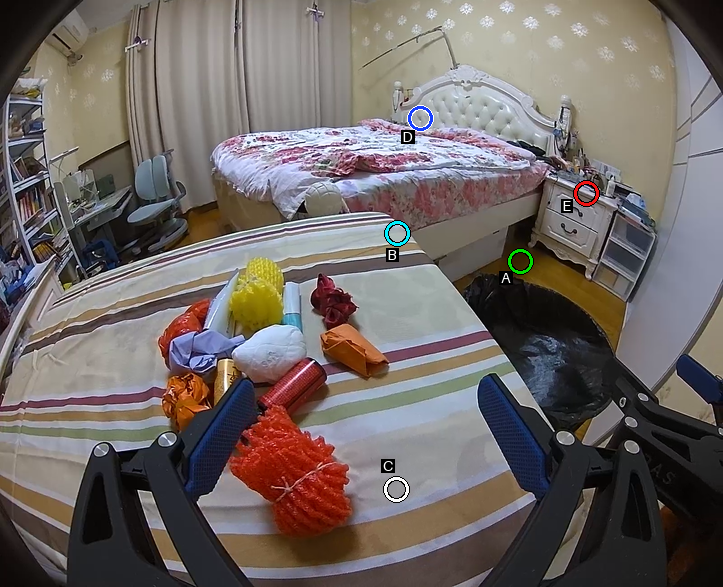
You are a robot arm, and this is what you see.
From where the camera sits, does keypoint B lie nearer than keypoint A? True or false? True.
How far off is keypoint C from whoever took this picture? ~14.3 cm.
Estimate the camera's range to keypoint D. ~227.9 cm.
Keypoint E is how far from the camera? ~117.6 cm.
